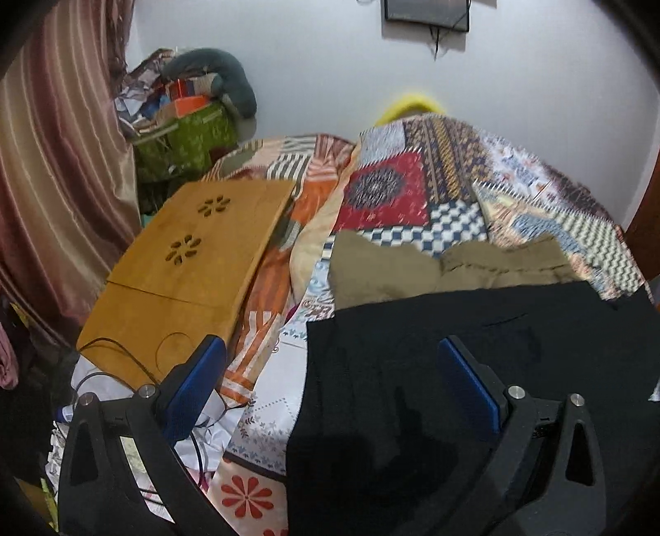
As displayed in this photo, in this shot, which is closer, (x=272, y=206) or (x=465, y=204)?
(x=465, y=204)

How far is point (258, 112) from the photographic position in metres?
1.209

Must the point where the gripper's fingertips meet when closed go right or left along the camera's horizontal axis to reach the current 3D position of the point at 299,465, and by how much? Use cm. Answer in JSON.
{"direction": "left", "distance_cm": 2.2}

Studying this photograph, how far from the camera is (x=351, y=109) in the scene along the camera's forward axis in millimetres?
1145

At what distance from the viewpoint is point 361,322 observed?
20.7 cm

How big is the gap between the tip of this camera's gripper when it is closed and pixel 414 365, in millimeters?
84

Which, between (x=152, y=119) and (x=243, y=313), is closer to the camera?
(x=243, y=313)

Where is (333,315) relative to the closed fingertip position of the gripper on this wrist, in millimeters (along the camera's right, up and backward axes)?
(3, -8, -92)

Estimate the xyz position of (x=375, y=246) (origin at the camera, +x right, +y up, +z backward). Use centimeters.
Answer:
(4.8, 2.2, -27.3)

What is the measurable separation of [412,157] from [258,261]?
35.3 cm

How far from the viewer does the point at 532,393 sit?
0.135 meters

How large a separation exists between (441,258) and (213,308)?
323 millimetres

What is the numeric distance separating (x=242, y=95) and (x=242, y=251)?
1125 mm

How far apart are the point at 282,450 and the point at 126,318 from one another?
0.348 m

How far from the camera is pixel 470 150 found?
0.435m

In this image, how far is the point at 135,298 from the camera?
340mm

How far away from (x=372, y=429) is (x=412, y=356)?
0.208 feet

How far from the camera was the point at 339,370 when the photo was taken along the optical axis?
17.5cm

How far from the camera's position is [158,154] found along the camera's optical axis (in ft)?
3.149

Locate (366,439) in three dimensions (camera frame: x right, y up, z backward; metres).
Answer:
(0.023, -0.115, -0.138)

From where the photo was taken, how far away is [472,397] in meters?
0.075

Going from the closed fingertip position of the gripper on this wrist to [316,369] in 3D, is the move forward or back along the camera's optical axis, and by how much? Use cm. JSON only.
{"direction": "forward", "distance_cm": 5.1}

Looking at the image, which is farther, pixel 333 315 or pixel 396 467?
pixel 333 315

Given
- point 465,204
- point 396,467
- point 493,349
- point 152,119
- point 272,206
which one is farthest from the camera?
point 152,119

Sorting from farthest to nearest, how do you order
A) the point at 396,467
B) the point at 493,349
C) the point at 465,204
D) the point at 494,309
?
the point at 465,204 > the point at 494,309 > the point at 493,349 > the point at 396,467

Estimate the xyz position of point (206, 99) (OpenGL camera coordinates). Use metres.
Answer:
(-0.633, 0.845, -0.958)

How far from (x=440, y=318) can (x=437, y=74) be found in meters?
1.293
